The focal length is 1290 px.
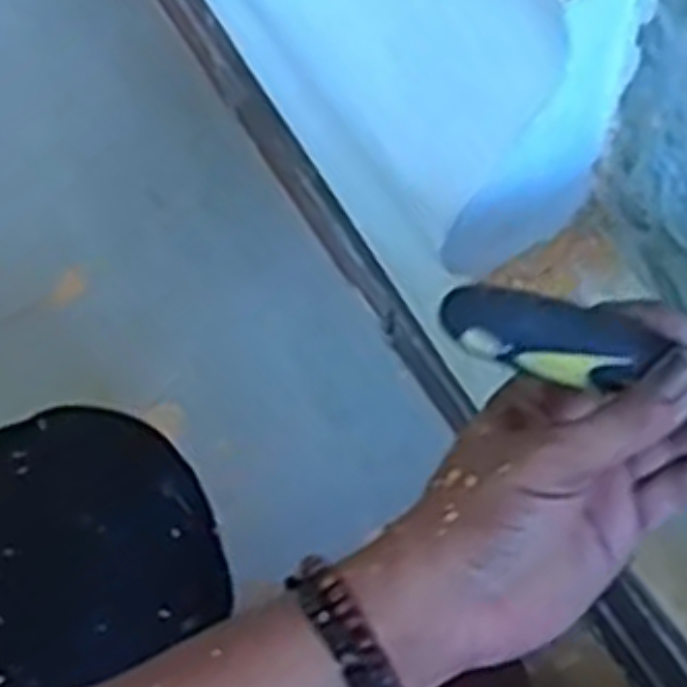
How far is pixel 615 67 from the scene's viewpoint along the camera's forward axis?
20.22 inches

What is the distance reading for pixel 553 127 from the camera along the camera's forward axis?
0.53 metres

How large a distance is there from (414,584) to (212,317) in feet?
1.75

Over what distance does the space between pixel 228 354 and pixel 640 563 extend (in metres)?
0.35

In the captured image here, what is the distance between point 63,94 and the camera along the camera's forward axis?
1.08 meters

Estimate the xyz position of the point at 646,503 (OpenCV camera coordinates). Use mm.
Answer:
(115, 61, 479)

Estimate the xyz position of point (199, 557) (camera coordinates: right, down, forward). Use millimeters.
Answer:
(-77, 115, 706)

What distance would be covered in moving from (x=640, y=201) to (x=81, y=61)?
66.2cm

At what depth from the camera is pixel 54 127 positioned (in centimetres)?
106.7

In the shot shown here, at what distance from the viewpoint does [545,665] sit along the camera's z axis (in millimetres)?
830

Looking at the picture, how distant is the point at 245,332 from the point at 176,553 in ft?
0.91

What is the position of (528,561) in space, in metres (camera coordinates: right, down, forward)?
(0.064, 0.076, 0.443)

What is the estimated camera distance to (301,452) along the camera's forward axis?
2.990 ft

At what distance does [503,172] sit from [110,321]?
0.49m

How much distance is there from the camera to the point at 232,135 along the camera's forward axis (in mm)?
1037

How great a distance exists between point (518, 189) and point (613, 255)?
0.227ft

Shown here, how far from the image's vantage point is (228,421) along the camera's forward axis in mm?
919

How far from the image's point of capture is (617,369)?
0.44 m
